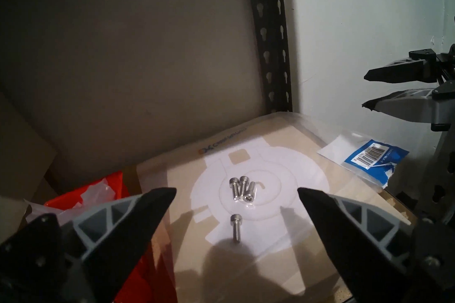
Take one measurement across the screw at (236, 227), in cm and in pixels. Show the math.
True span ≈ 2.3 cm
Opposite edges: (236, 214), (236, 242)
Apparent span = 242 − 214 = 28 px
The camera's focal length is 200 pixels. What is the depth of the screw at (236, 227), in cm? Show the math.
Distance from the camera = focal length × true span ÷ apparent span = 200 × 2.3 ÷ 28 = 16.4 cm
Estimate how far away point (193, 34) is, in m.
0.302
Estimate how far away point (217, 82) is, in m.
0.351
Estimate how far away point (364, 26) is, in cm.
39.6
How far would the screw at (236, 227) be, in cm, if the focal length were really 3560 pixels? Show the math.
Distance from the camera = focal length × true span ÷ apparent span = 3560 × 2.3 ÷ 28 = 292.4 cm
